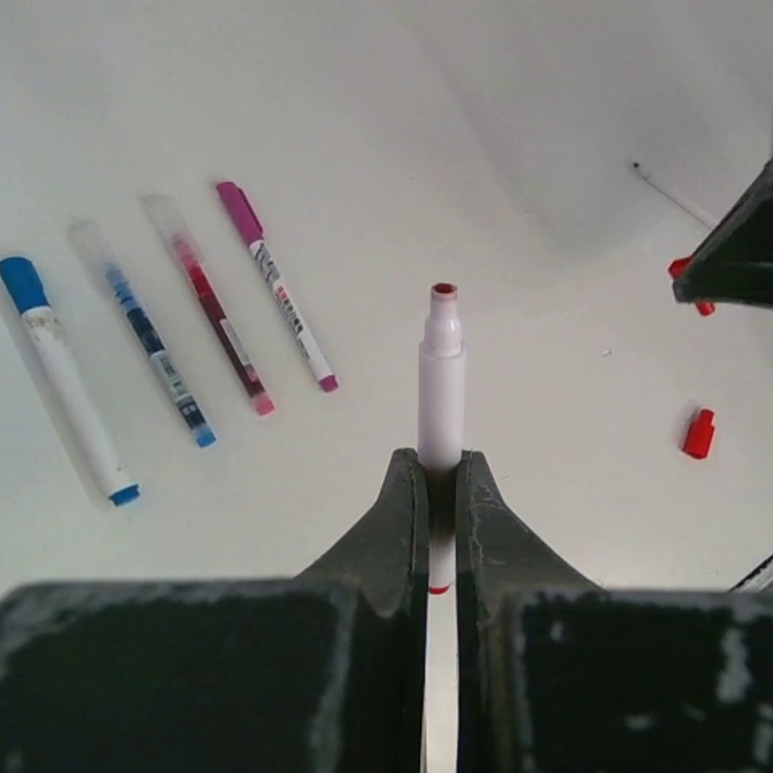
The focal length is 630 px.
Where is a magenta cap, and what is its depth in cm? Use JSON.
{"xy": [239, 208], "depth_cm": 37.3}
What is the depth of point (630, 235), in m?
0.459
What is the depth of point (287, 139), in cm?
40.2
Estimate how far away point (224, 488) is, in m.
0.341
